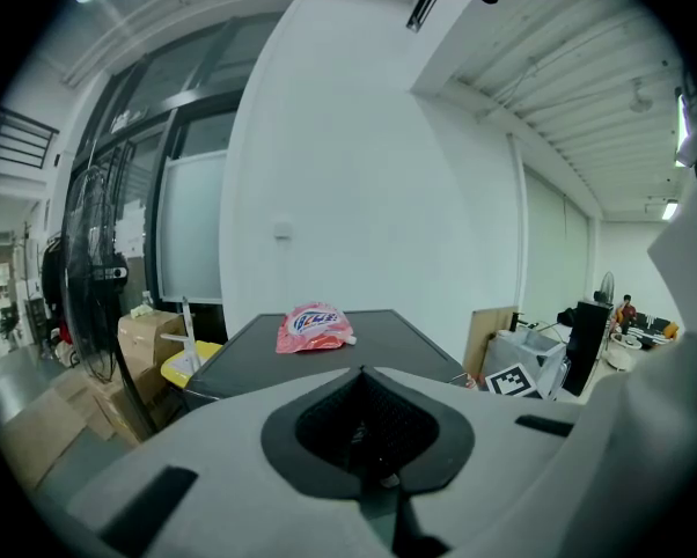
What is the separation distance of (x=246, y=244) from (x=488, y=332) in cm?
185.1

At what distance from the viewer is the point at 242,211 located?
2.839 feet

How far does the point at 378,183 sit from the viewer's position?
3.087 ft

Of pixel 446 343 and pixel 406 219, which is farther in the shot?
pixel 446 343

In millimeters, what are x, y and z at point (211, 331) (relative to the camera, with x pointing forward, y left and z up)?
(1281, 1199, -456)

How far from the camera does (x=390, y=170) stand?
36.97 inches

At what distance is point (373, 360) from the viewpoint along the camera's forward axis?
38.1cm

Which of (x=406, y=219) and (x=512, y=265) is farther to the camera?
(x=512, y=265)

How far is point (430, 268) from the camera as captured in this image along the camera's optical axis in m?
1.053

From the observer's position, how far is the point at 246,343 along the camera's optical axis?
0.446 m

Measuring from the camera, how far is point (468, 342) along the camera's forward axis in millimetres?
1167

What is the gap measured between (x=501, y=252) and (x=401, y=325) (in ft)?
4.125

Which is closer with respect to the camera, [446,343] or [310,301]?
[310,301]

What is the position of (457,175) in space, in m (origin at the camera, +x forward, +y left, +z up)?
(1.002, -0.764, 0.736)

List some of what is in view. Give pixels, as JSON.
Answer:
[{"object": "ceiling lamp", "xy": [672, 210]}]

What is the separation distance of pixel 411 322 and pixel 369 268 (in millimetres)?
459

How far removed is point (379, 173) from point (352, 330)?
0.896 m

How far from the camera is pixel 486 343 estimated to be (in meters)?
1.177
